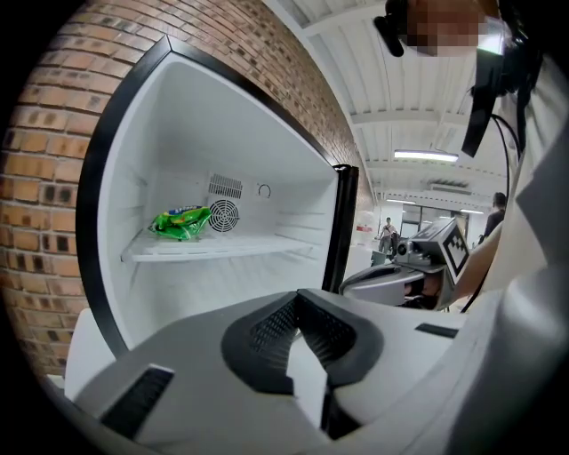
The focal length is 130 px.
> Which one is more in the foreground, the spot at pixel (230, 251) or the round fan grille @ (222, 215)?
the spot at pixel (230, 251)
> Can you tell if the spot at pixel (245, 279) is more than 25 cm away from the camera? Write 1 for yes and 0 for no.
1
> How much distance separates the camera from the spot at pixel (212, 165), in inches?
10.5 in
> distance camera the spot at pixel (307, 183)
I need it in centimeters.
37.8 cm
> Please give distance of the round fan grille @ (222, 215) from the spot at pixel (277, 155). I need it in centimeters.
19.1 cm
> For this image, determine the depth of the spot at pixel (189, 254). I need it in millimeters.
137 mm
